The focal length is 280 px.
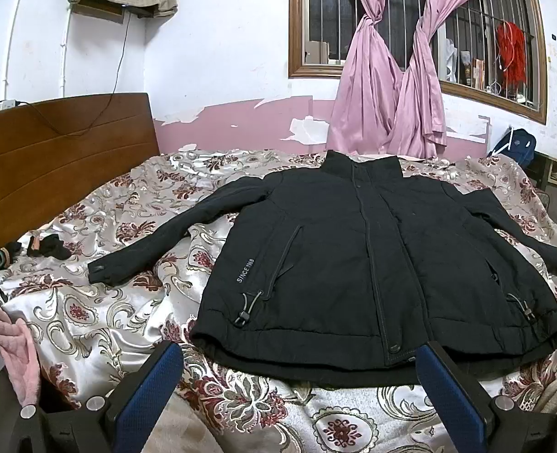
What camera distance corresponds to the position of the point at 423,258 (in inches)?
14.43

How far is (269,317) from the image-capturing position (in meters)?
0.297

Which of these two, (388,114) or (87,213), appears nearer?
(87,213)

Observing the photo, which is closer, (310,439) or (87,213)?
(310,439)

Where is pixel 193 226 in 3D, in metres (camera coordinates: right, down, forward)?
(-0.158, -0.003, 0.507)

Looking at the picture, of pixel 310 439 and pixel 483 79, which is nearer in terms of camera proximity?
pixel 310 439

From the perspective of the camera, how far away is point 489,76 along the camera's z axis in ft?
3.939

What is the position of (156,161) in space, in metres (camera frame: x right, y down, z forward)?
(-0.655, -0.364, 1.388)

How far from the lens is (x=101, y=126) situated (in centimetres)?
107.4

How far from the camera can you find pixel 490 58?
1.157m

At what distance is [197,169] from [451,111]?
4.689ft

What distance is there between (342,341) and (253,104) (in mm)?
1485

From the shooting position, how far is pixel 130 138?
4.285 ft

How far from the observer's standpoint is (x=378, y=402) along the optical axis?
0.775ft

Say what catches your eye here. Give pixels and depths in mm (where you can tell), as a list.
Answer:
- wooden headboard [39,164]
- floral satin cover [121,320]: 359 mm
- black zip jacket [368,265]: 362 mm

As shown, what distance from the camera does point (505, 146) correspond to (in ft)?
3.927

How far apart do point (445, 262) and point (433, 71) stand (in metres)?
1.395

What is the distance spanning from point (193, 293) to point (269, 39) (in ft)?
4.938
